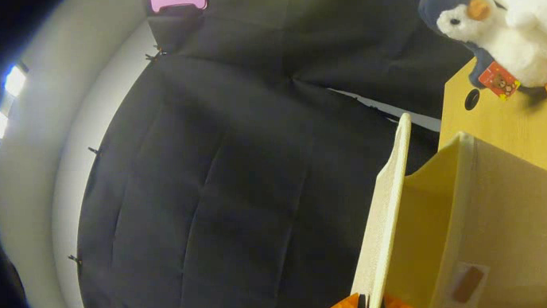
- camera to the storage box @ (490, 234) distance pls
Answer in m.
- Around 0.125 meters.
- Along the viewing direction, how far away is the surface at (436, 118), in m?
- Maybe 0.904 meters.
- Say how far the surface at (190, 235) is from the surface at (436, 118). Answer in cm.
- It comes to 110.9 centimeters.
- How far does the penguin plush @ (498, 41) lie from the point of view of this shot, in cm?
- It's 20.2 centimeters away.
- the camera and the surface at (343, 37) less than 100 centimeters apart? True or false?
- True.
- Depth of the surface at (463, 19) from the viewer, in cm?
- I'd estimate 20.7 centimeters.
